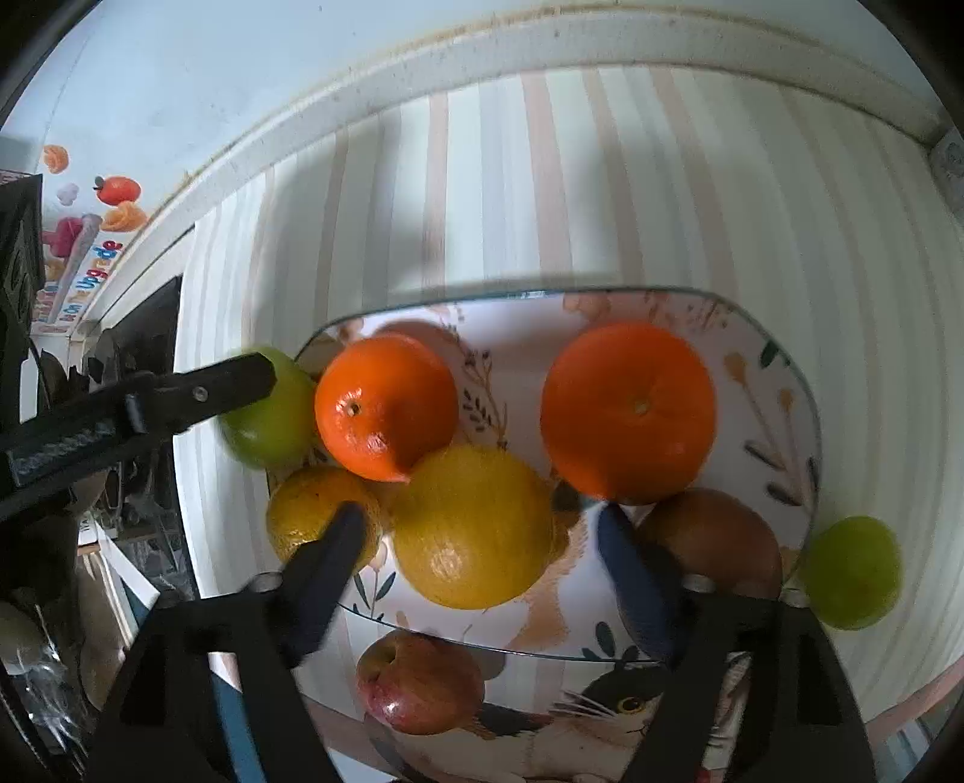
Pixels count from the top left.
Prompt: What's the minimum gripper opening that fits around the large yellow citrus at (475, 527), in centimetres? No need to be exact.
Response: Approximately 6 cm.

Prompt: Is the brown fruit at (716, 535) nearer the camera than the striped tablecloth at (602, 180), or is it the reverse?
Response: Closer: the brown fruit

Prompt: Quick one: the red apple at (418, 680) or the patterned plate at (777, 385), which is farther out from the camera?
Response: The red apple is further.

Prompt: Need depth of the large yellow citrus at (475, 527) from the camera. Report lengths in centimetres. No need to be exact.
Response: It's about 11 cm away.

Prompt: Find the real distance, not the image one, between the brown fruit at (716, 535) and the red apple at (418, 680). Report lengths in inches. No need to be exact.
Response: Straight line: 6 in.

